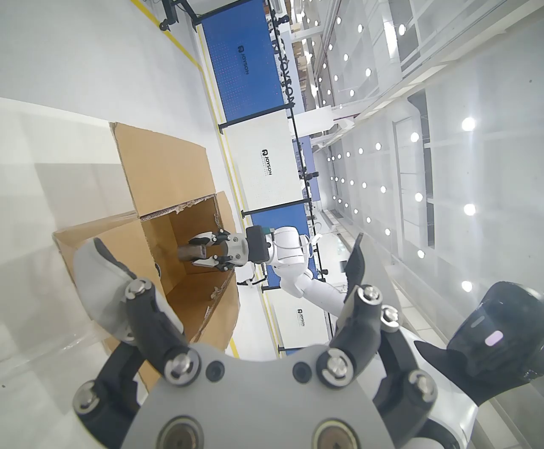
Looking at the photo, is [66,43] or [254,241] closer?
[254,241]

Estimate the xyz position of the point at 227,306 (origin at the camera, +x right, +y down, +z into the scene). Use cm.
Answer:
(-8.2, 19.5, 50.8)

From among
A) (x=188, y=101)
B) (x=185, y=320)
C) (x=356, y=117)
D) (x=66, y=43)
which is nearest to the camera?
(x=185, y=320)

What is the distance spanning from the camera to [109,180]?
411 millimetres

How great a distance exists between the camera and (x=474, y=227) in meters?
3.613

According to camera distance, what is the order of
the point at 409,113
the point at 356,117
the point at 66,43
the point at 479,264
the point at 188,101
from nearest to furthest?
the point at 66,43 < the point at 188,101 < the point at 479,264 < the point at 409,113 < the point at 356,117

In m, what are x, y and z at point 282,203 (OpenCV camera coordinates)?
(0.350, -0.384, 3.222)

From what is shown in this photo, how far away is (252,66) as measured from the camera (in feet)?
9.133

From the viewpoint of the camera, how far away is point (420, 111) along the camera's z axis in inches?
171.61

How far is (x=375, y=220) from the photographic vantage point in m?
6.441

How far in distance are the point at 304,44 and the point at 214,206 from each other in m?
8.350

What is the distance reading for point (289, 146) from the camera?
2.982 meters

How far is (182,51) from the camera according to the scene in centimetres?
230.1

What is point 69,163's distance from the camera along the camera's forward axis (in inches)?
13.11

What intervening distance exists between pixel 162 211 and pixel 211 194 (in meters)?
0.186

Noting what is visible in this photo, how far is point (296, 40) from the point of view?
580.5 centimetres

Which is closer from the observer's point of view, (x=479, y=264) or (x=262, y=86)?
(x=262, y=86)

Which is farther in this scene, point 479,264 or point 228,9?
point 479,264

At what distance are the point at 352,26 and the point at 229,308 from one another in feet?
25.692

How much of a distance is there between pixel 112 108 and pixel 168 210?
136.3cm

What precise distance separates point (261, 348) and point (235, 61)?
433.6cm

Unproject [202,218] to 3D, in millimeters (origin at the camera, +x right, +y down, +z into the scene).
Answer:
(-163, -27, 570)

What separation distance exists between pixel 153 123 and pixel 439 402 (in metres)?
2.075
